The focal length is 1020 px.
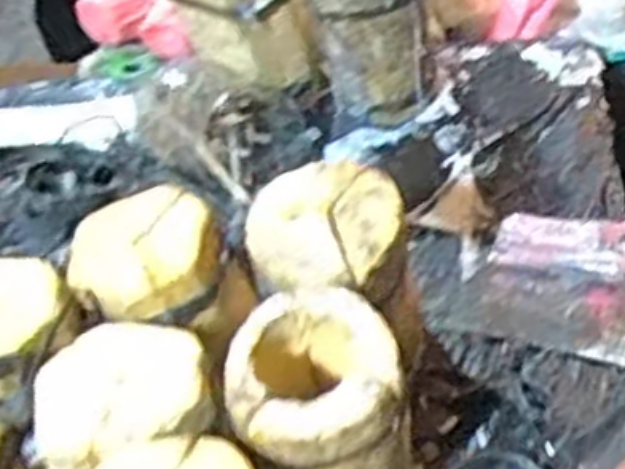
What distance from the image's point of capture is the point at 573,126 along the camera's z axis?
2.677ft

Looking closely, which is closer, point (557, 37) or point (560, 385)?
point (560, 385)

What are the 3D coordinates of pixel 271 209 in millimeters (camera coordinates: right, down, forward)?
(-21, -14, 600)

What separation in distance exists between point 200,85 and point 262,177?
8.6cm

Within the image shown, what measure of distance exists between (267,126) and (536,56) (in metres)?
0.242

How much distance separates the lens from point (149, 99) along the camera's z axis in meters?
0.838

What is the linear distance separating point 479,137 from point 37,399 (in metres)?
0.422

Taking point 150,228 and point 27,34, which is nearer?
point 150,228

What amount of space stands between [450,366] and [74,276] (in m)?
0.247

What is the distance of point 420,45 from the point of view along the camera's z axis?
81.3 cm

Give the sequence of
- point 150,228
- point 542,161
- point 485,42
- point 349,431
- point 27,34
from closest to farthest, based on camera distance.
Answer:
point 349,431, point 150,228, point 542,161, point 485,42, point 27,34

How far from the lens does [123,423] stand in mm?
545

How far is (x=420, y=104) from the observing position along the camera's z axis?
85.9 centimetres

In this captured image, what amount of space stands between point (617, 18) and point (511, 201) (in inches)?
9.82

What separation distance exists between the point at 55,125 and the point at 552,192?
433 millimetres

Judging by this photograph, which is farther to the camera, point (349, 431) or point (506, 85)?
point (506, 85)

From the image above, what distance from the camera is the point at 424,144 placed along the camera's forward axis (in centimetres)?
84.0

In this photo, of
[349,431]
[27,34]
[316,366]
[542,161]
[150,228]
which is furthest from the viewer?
[27,34]

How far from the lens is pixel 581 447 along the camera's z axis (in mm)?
628

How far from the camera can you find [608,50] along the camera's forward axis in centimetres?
92.4

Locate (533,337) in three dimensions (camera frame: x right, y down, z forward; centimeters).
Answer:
(15.1, 7.1, 68.8)

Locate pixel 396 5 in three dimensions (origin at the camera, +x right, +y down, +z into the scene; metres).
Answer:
(0.064, -0.172, 0.772)

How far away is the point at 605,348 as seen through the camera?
667 mm
